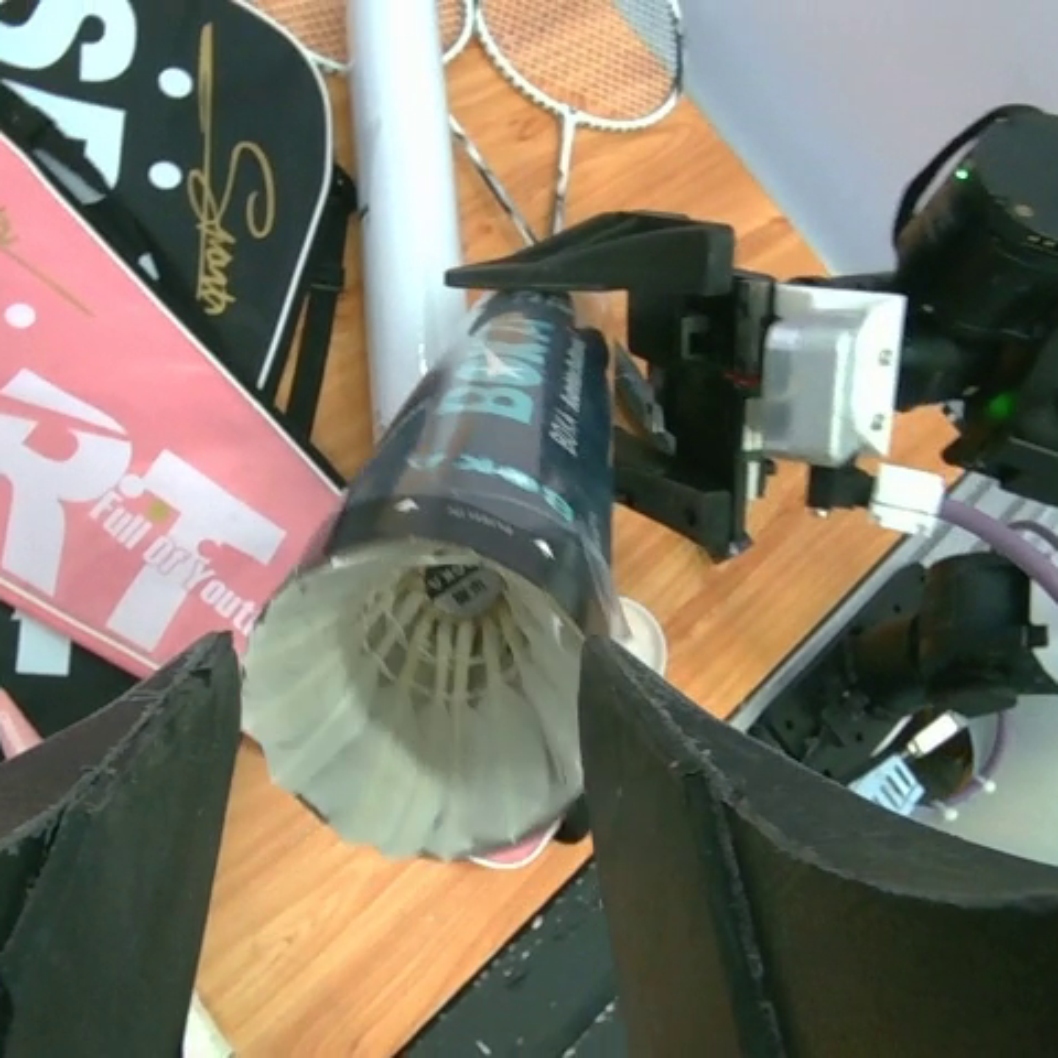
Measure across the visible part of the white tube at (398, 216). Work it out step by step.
Actual span ≈ 6.0 cm
Edge pixels: (362, 219), (457, 213)
Span in the image = √((457 - 362)² + (219 - 213)²) = 95 px
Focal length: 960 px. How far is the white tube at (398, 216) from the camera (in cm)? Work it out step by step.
Depth = focal length · actual span / span in the image = 960 · 6.0 / 95 = 60.6 cm
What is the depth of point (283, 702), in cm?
17.5
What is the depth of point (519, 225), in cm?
68.9
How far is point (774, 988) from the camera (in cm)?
6.9
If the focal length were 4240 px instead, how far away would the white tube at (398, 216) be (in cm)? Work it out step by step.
Depth = focal length · actual span / span in the image = 4240 · 6.0 / 95 = 267.8 cm
